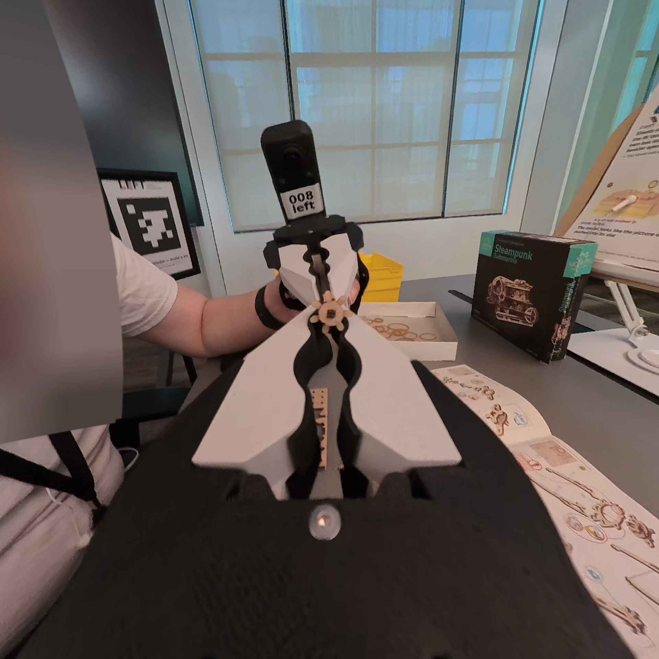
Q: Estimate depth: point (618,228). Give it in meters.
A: 0.4 meters.
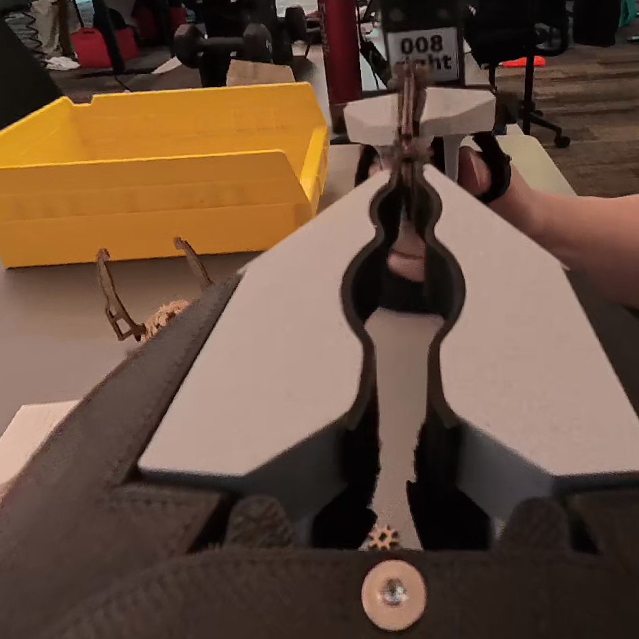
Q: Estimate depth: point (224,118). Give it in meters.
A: 0.6 meters.
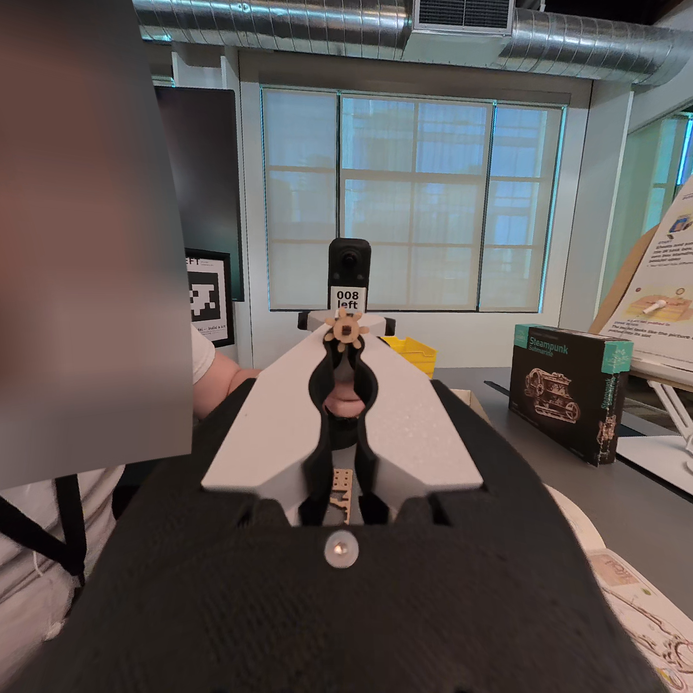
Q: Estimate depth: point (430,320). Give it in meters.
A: 3.1 meters.
